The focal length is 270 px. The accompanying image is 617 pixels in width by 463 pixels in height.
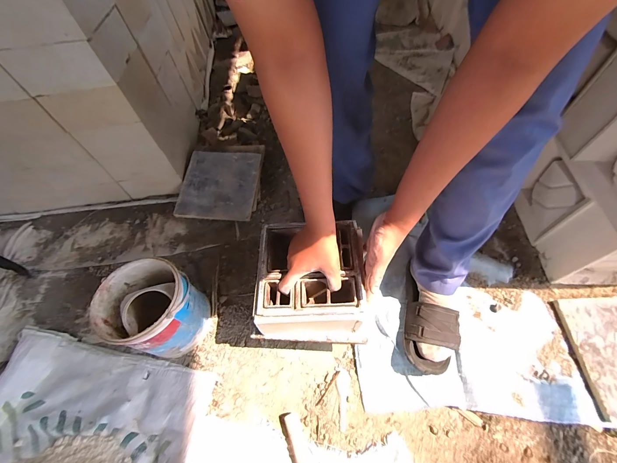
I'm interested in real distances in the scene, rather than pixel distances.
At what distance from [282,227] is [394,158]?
22.62 inches

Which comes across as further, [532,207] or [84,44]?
[532,207]

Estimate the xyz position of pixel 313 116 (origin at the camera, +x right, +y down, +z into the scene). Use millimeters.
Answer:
(6, -153, 360)

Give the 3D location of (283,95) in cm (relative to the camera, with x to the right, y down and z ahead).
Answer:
(-3.2, -17.1, 33.9)

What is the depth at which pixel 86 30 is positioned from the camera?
55.1 centimetres

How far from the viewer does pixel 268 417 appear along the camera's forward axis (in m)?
0.58

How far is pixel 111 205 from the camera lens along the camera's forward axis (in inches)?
36.50

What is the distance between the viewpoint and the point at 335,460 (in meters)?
0.52

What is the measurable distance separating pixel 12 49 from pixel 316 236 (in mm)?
720

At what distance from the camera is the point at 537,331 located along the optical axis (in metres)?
0.62

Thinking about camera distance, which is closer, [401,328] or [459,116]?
[459,116]

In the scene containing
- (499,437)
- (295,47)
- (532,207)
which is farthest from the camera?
(532,207)

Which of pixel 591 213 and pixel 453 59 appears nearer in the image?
pixel 591 213

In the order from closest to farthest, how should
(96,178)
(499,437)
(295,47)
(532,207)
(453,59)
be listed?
1. (295,47)
2. (499,437)
3. (532,207)
4. (96,178)
5. (453,59)

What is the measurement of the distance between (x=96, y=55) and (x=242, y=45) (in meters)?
1.02

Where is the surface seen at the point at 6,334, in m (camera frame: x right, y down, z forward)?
(-0.776, 0.266, 0.692)

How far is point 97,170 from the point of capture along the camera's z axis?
84.9cm

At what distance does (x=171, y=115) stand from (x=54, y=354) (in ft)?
2.38

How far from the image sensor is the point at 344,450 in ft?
1.75

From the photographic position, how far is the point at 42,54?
0.55m

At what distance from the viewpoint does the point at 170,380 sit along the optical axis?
0.62 meters

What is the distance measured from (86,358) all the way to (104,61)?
0.70 meters

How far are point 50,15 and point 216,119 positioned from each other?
0.60 m
